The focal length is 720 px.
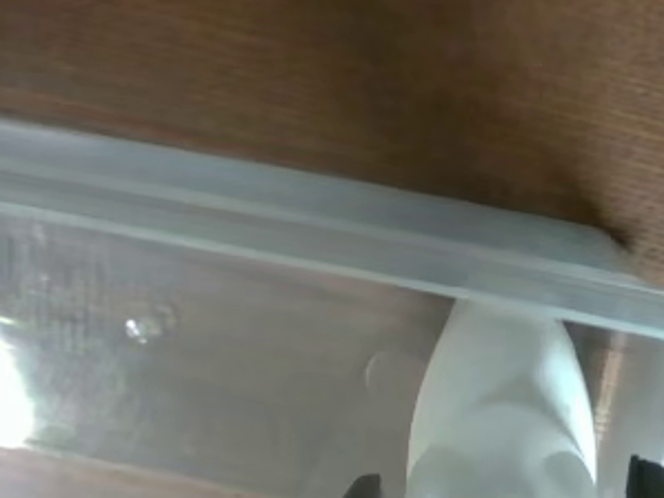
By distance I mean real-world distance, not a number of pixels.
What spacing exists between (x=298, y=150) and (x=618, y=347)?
4.47 inches

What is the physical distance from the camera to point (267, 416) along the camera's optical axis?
0.245 meters

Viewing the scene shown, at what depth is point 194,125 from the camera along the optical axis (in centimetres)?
22.8

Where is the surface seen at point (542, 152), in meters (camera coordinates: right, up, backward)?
(0.061, 0.028, -0.202)

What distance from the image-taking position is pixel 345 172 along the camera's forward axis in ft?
0.718

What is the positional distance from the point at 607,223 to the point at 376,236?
6.8 centimetres

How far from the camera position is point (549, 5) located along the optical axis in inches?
7.57

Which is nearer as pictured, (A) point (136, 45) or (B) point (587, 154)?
(B) point (587, 154)

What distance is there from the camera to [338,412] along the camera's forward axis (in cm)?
23.8

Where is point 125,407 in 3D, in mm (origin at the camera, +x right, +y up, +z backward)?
(-68, -53, -258)

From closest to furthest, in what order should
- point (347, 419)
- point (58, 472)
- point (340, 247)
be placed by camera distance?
point (340, 247) < point (347, 419) < point (58, 472)

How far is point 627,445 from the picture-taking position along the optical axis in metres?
0.214

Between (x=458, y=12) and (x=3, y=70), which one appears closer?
(x=458, y=12)

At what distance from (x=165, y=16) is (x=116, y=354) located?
0.359 ft

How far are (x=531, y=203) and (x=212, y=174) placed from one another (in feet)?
0.317

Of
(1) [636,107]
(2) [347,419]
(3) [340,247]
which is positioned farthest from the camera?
(2) [347,419]

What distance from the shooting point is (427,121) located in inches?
8.22

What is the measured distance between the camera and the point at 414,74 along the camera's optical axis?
207 mm

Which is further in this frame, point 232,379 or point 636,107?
point 232,379

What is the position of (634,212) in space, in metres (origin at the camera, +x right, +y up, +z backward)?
(0.088, 0.011, -0.199)

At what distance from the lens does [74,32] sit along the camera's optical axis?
0.230m

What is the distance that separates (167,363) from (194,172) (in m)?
0.065

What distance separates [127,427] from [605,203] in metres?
0.175
